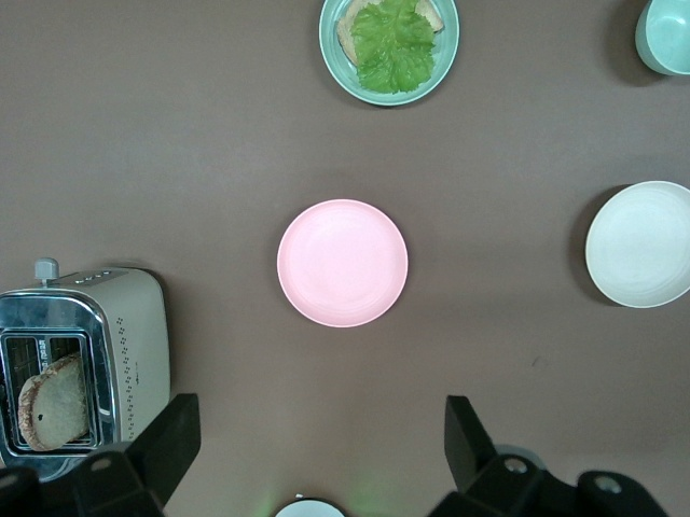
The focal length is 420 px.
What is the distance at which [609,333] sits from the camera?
682 millimetres

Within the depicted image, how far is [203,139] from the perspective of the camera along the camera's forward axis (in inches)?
24.63

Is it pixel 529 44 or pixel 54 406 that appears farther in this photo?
pixel 529 44

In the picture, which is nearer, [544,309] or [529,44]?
[529,44]

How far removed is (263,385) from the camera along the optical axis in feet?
2.267

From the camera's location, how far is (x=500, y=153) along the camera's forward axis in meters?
0.634

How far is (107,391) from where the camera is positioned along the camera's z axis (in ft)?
1.663

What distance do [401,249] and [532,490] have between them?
550 mm

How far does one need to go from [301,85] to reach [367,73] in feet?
0.326

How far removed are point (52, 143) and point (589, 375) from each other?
928 mm

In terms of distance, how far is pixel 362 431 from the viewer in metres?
0.706

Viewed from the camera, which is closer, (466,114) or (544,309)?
(466,114)

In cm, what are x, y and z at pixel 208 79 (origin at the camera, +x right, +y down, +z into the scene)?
(-20.6, -27.1, 61.2)

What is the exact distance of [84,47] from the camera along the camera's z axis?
1.977 feet

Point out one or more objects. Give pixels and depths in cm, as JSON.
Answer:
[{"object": "pink plate", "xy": [344, 263], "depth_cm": 65.5}]

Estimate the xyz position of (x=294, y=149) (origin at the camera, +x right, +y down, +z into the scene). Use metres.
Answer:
(-0.081, -0.172, 0.630)

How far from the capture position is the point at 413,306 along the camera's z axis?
0.673 metres

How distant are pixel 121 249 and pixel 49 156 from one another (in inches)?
6.76
